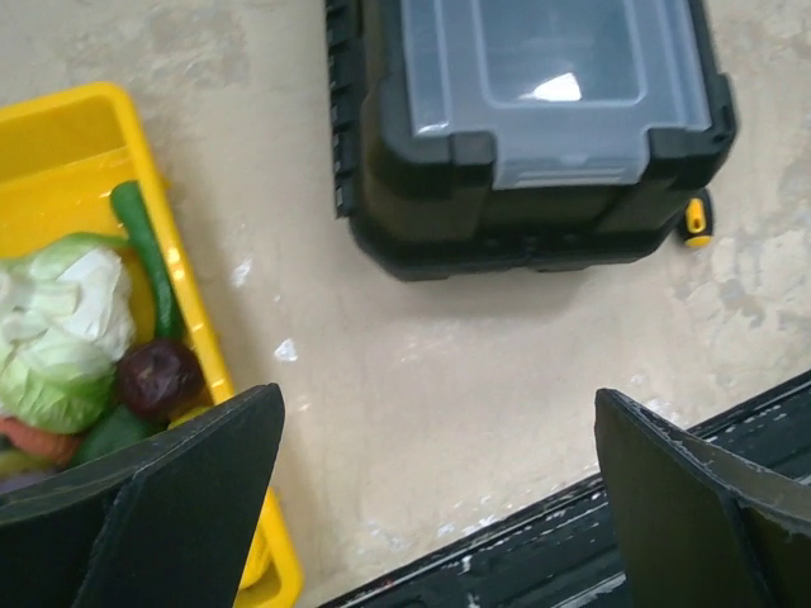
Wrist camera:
How far are the gripper fingertips from the food at pixel [39, 335] in inches? -> 12 in
